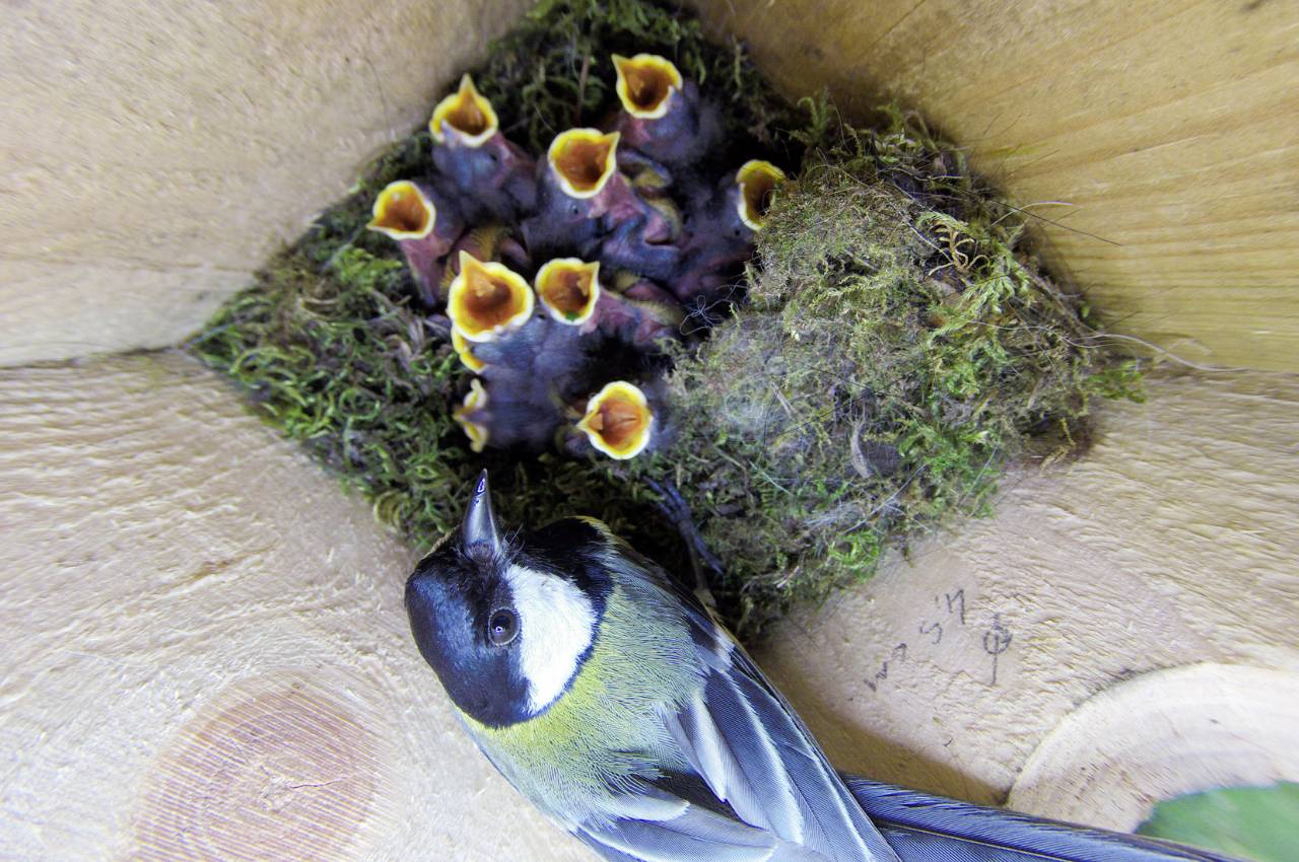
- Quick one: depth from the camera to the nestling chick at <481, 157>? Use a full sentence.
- From the lens, the nestling chick at <481, 157> is about 19.3 centimetres away.
